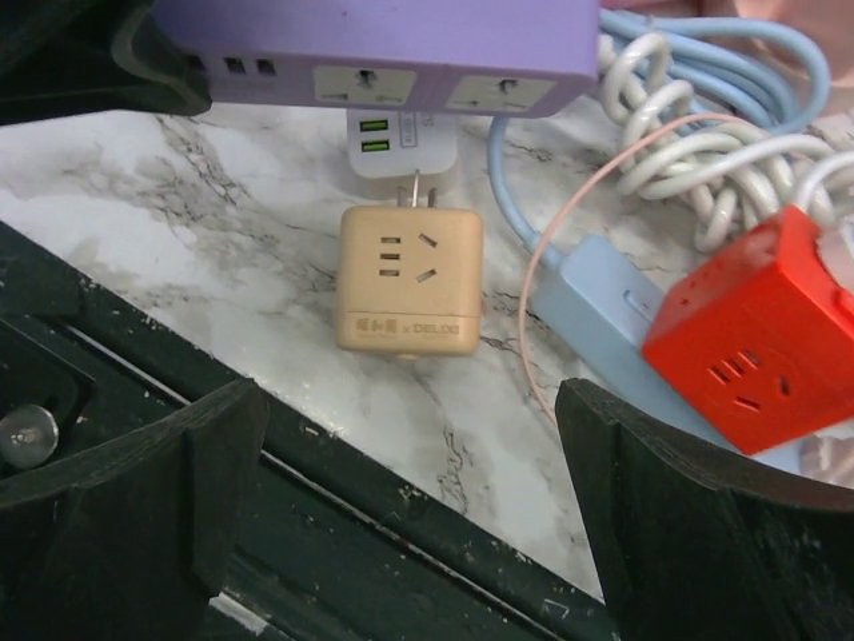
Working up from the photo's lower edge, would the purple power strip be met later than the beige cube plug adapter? yes
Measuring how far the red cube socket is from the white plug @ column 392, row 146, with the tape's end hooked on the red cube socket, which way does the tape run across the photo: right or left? left
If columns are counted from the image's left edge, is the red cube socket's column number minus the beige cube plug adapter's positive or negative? positive
